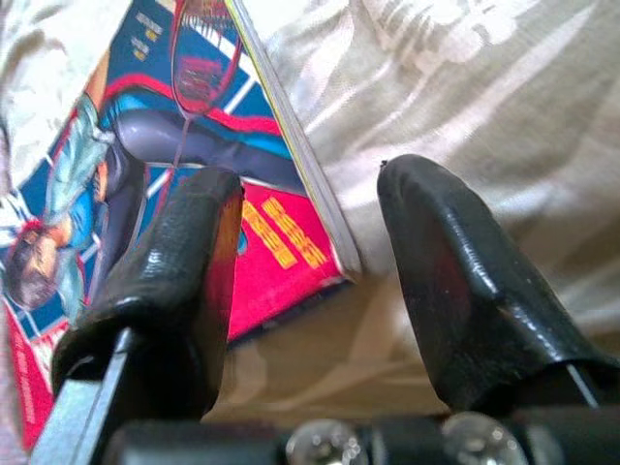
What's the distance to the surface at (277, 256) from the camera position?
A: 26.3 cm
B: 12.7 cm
B
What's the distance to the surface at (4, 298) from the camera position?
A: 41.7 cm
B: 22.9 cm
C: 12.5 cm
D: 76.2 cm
B
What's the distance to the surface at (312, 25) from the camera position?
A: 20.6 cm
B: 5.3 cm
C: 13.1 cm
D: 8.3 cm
C
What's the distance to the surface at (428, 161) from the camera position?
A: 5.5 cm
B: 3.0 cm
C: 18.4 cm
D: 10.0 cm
D
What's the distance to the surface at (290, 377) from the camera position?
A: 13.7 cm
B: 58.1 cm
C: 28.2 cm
A
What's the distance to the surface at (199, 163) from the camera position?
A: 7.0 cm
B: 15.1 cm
B
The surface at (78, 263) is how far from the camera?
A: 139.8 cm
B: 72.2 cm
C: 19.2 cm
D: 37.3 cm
C
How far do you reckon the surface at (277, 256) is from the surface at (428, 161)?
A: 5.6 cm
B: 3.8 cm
A
